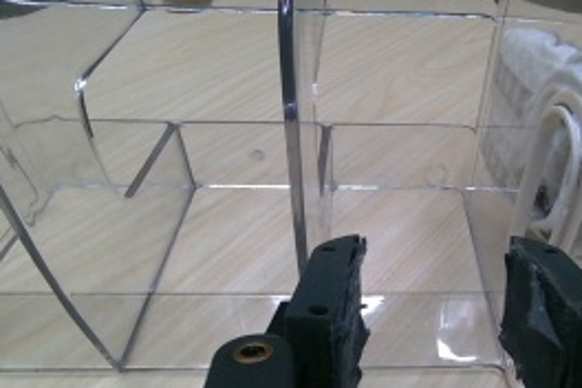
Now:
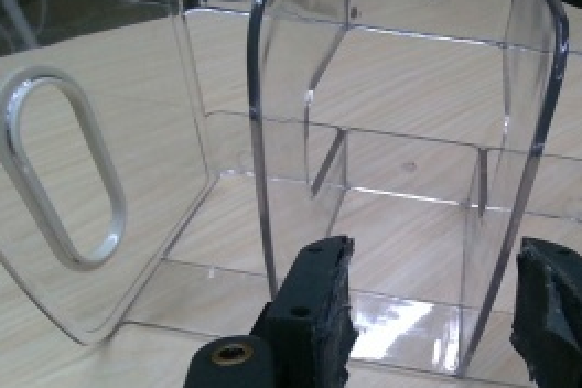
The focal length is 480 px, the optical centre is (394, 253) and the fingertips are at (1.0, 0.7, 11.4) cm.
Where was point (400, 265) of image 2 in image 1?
[250, 261]
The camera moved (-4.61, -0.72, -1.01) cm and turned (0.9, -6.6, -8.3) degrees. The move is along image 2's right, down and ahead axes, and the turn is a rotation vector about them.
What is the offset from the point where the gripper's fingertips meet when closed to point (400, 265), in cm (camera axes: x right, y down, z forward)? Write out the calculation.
Match in image 1: (250, 261)
Lens distortion: small
Corrected for the turn = (250, 261) rotated by (-0.9, 6.6, 8.3) degrees = (308, 252)
Disparity in x = 308 - 400 = -92 px
Pixels from centre = 308 - 394 = -86 px
Depth = (focal length * move right - pixels from centre * move ahead) / disparity = (480 * (-4.61) - (-86) * (-1.01)) / (-92) = (-2212.8 - 86.86) / (-92) = -2299.66 / (-92) = 25.0 cm
Right of the camera = (x - centre x) * depth / focal length = (400 - 394) * 25.0 / 480 = 0.3 cm
Down from the camera = (y - centre y) * depth / focal length = (265 - 253) * 25.0 / 480 = 0.6 cm
Offset = (right, down, depth) - fingertips = (0.3, 0.6, 25.0) - (1.0, 0.7, 11.4) = (-0.7, -0.1, 13.6) cm
Is that point where the fingertips would close? no
